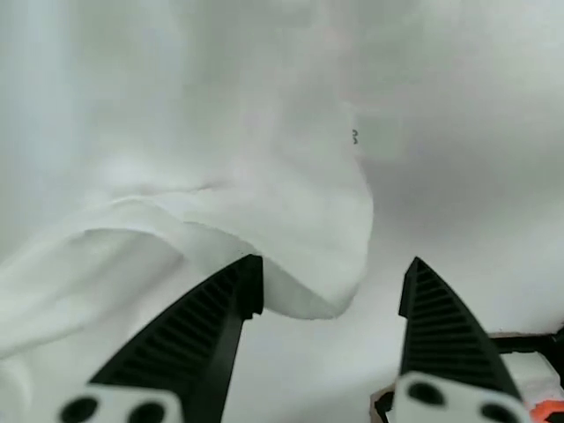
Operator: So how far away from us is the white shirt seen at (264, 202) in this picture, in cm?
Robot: 15.6
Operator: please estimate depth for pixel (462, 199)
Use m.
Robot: 0.169
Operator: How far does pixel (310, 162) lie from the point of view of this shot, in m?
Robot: 0.153
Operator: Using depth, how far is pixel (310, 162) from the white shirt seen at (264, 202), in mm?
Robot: 24
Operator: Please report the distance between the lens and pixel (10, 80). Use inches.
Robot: 4.9
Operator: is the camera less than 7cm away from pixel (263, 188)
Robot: No.
